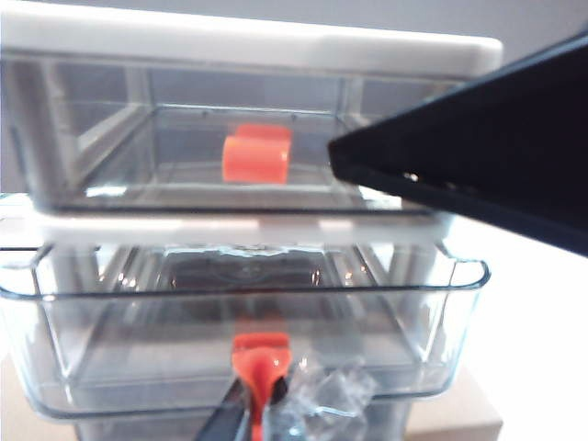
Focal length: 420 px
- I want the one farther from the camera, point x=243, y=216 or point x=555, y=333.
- point x=555, y=333
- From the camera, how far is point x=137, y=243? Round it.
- 12 cm
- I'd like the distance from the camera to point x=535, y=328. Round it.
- 43 cm
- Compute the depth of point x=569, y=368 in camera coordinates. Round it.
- 38 cm
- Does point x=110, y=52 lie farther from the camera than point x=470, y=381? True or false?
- false
